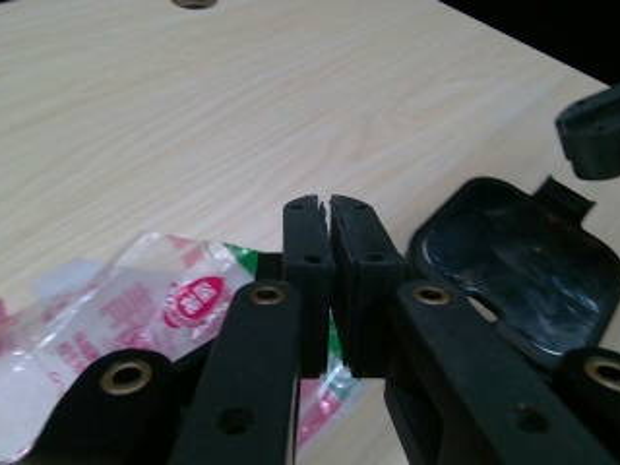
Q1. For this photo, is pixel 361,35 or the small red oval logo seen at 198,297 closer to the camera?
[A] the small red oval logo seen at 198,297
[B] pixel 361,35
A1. [A]

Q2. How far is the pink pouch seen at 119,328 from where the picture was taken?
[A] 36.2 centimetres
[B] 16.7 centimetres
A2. [B]

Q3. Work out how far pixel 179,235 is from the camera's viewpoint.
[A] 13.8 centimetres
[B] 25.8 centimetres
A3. [B]

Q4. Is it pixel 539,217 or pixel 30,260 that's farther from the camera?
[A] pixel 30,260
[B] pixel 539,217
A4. [A]

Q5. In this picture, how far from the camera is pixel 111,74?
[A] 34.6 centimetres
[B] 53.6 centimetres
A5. [A]

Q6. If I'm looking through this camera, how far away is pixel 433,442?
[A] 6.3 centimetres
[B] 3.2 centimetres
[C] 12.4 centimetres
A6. [A]

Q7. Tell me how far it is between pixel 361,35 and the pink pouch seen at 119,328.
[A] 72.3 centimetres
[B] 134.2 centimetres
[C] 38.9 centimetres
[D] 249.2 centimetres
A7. [C]

